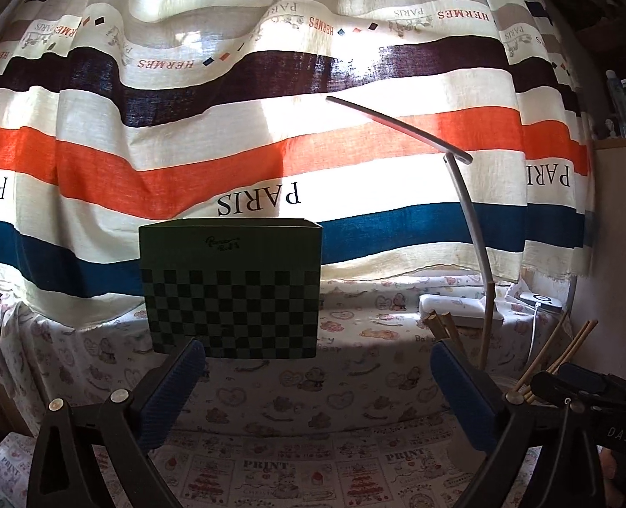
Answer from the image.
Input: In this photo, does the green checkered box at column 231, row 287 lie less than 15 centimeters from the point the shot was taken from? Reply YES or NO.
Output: NO.
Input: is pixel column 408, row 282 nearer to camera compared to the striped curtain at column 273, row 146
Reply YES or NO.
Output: NO.
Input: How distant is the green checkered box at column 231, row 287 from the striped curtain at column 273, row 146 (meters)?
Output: Just about 0.208 meters.
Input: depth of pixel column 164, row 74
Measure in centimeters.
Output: Estimated at 27.2 centimeters.
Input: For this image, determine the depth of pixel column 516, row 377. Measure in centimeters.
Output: 34.7 centimeters from the camera.
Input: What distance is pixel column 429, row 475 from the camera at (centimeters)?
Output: Pixel column 429, row 475 sits about 21.2 centimeters away.
